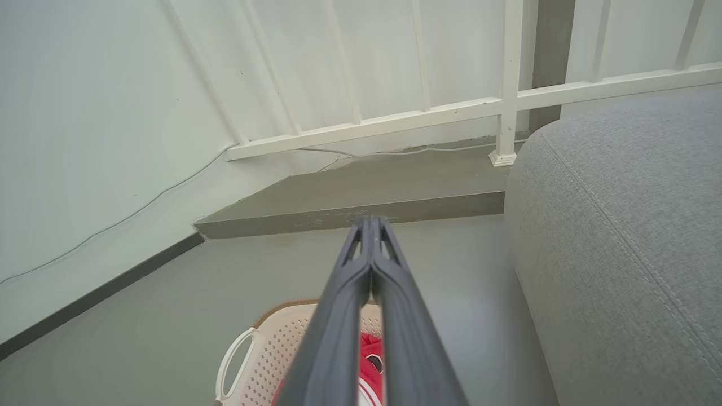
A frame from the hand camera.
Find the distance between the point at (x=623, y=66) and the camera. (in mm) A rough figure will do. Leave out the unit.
625

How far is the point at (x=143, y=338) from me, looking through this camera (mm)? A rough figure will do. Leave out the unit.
672

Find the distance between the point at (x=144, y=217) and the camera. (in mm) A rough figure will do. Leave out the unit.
829

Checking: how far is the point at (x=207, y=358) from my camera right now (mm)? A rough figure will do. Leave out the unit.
586

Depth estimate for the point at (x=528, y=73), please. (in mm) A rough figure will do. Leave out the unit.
847

